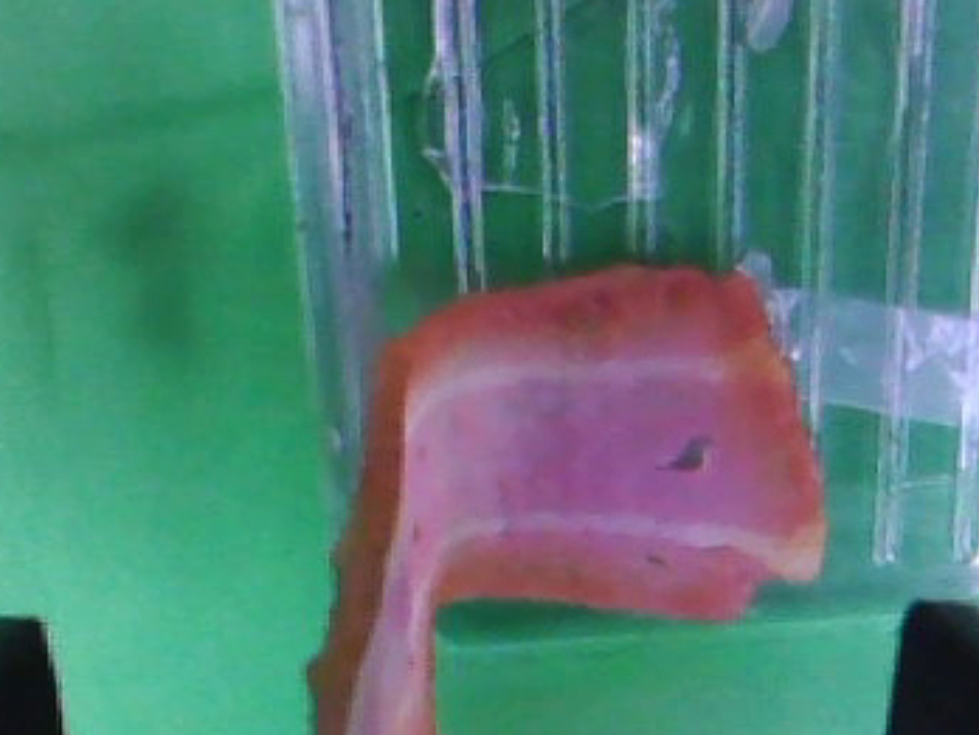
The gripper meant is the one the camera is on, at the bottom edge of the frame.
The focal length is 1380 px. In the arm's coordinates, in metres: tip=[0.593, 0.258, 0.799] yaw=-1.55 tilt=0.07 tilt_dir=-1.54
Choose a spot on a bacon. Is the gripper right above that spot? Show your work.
Bacon: pixel (583, 440)
Spot straight below the gripper: (436, 463)
Error right in the picture ≈ 0.019 m
Error up in the picture ≈ -0.001 m
Picture right, in the arm's axes = (cos(yaw), sin(yaw)) = (cos(-1.55), sin(-1.55)) = (0.021, -1.000)
Picture up, in the arm's axes = (-sin(yaw), cos(yaw)) = (1.000, 0.021)
Move = error right × picture right + error up × picture up = 0.019 × (0.021, -1.000) + (-0.001) × (1.000, 0.021) = (-0.001, -0.019) m
Target = tip + move = (0.593, 0.258) + (-0.001, -0.019) = (0.592, 0.239) m
Distance to move = √((-0.001)² + (-0.019)²) = 0.019 m
Lined up (within 0.02 m)? 0.019 < 0.02, so yes
